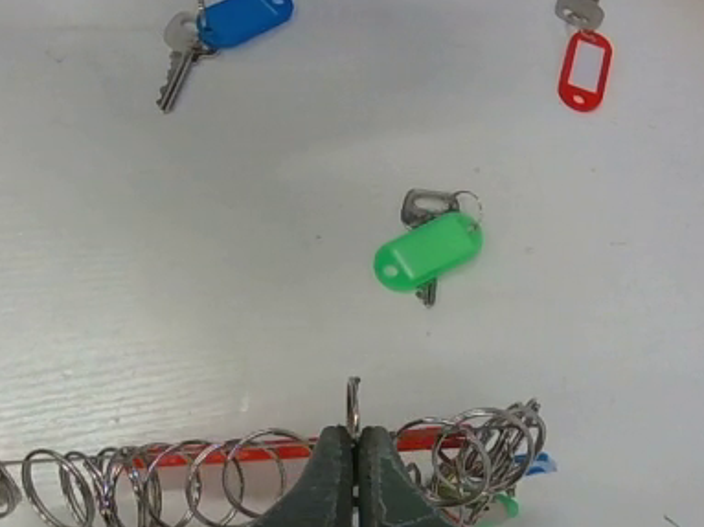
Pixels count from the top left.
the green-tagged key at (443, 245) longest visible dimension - 47 mm.
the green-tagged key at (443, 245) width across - 21 mm.
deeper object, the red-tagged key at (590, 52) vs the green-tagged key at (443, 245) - The red-tagged key.
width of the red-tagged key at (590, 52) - 23 mm.
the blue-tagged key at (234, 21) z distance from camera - 307 mm.
